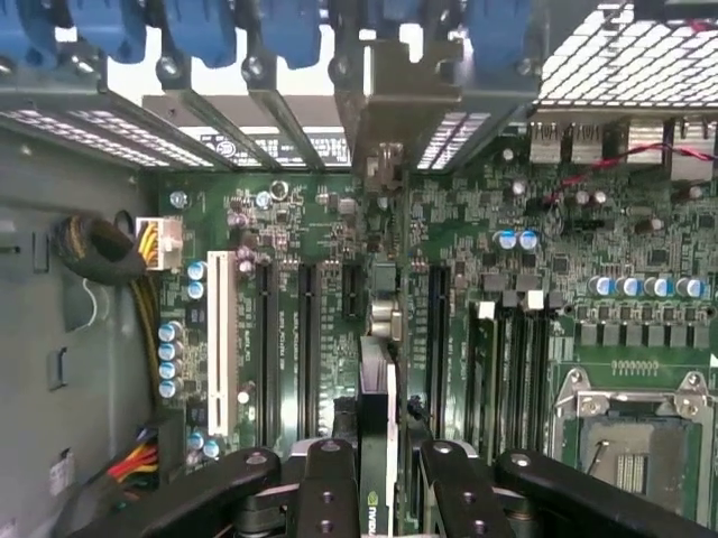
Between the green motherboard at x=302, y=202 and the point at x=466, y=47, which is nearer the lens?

The point at x=466, y=47

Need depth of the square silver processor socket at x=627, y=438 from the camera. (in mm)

210 mm

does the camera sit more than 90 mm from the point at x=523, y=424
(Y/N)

Y

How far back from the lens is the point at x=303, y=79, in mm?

103 mm

